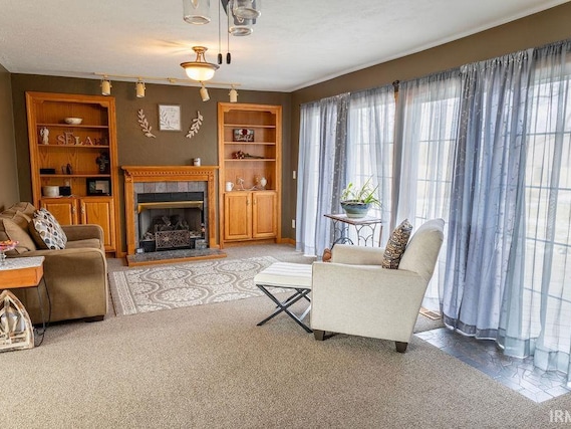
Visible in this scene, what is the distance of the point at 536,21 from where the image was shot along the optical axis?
298 centimetres

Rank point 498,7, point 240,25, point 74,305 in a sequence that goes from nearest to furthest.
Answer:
point 240,25 → point 498,7 → point 74,305

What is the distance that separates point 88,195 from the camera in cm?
593

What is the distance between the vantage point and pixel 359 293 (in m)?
3.07

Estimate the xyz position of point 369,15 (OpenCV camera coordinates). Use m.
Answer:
(0.63, -1.48, 3.11)

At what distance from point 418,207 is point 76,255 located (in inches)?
124

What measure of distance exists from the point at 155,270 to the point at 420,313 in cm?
324

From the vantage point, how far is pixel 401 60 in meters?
4.26

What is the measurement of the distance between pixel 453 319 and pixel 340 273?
121 centimetres

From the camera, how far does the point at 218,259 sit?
5849 millimetres

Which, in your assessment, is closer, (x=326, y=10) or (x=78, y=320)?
(x=326, y=10)

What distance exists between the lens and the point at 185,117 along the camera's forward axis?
6228mm

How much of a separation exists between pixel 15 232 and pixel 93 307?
91 cm

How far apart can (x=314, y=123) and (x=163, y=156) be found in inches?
90.7

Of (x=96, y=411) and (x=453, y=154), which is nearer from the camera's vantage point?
(x=96, y=411)

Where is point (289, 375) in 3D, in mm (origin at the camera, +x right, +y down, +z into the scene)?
(26, 1061, 2749)

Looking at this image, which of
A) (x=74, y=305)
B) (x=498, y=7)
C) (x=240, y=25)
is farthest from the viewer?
(x=74, y=305)

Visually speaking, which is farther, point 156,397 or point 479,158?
point 479,158

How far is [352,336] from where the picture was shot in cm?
335

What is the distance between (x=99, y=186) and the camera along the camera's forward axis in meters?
5.99

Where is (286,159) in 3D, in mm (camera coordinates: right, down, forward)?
(16, -919, 6924)

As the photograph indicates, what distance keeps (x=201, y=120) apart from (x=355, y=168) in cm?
263

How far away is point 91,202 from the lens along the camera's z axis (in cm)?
579
